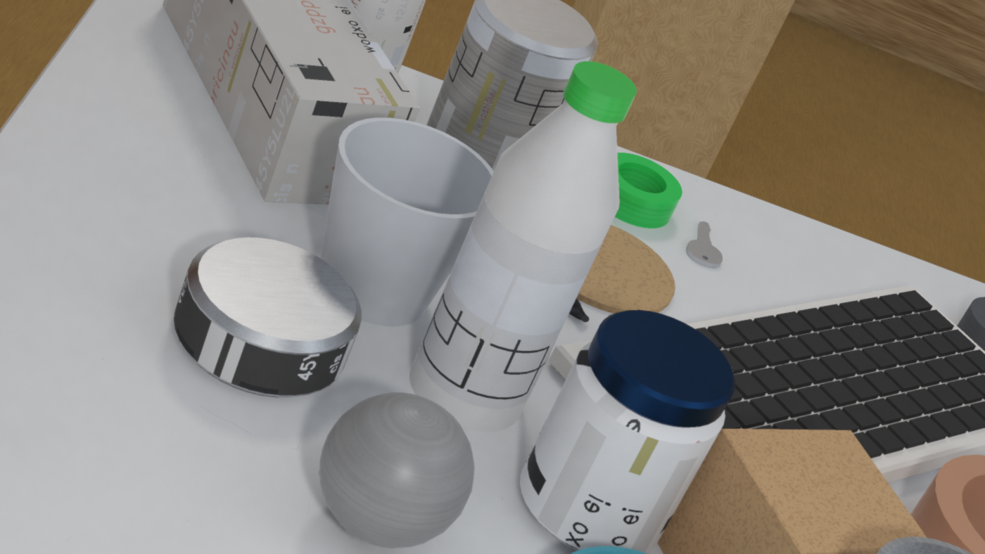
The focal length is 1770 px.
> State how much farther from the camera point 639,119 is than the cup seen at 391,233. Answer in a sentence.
The depth gap between the cup seen at 391,233 and the farther point 639,119 is 205.3 cm.
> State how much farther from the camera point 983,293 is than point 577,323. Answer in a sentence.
The depth gap between point 577,323 and the farther point 983,293 is 19.8 cm.
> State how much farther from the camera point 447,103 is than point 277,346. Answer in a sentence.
The depth gap between point 277,346 and the farther point 447,103 is 20.8 cm.
